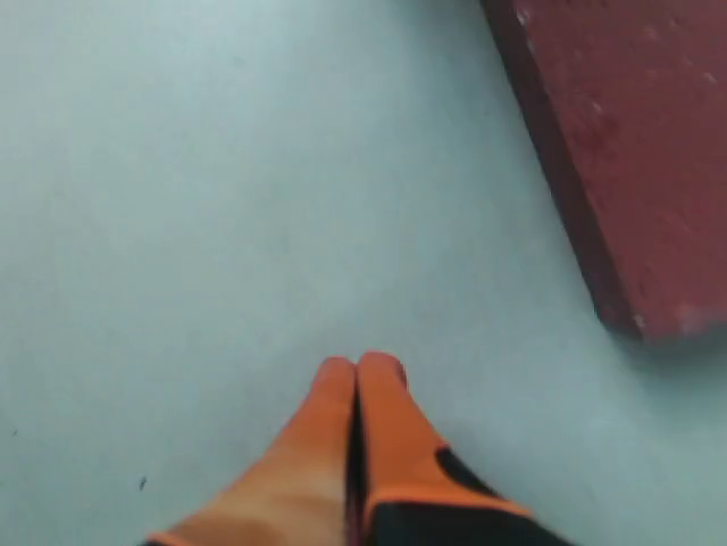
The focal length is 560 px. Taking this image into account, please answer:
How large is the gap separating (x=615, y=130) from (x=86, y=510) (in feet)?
0.841

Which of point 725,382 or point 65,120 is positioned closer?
point 725,382

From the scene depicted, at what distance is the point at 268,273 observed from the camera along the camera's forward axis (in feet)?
0.781

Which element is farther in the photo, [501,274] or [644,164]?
[501,274]

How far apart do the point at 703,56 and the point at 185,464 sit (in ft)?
0.798

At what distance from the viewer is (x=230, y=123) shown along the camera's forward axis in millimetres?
244

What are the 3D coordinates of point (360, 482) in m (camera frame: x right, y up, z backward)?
(0.000, -0.042, -0.102)

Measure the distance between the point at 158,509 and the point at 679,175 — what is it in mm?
235

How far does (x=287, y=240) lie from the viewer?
0.780 ft

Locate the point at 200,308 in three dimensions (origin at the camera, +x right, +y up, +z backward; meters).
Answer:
(-0.069, -0.025, -0.241)

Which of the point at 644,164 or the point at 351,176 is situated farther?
the point at 351,176

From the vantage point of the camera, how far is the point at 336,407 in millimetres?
92

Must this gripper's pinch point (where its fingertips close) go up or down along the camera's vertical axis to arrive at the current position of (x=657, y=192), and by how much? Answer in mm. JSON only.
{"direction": "up", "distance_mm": 50}

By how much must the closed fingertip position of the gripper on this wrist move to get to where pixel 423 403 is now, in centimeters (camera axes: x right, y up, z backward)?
(2.5, -3.1, -10.8)

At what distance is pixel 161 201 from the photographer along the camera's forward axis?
0.808ft

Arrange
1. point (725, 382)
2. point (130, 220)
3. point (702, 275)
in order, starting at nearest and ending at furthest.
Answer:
point (702, 275)
point (725, 382)
point (130, 220)

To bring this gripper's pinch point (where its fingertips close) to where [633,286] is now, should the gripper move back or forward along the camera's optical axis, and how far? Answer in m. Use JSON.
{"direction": "forward", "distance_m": 0.056}

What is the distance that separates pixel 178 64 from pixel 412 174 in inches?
4.51

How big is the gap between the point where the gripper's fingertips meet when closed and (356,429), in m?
0.022

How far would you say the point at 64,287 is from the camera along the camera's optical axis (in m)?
0.250

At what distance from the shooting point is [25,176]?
0.256 meters

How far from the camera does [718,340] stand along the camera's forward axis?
0.212 m

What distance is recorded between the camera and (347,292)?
234mm

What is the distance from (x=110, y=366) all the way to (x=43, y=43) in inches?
5.90

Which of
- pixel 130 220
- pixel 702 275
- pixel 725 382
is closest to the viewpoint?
pixel 702 275

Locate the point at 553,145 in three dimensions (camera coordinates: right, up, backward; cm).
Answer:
(6.7, 3.7, -19.8)

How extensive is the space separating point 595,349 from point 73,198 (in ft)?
0.757
